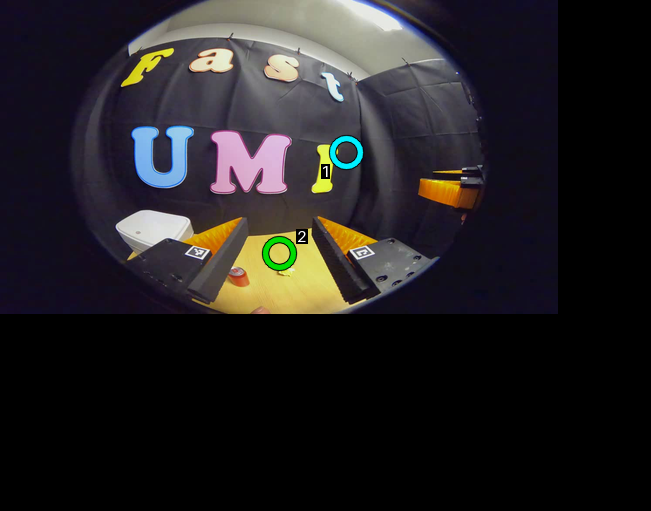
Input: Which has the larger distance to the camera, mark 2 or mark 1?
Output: mark 1
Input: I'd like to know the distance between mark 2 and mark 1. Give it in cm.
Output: 73.9
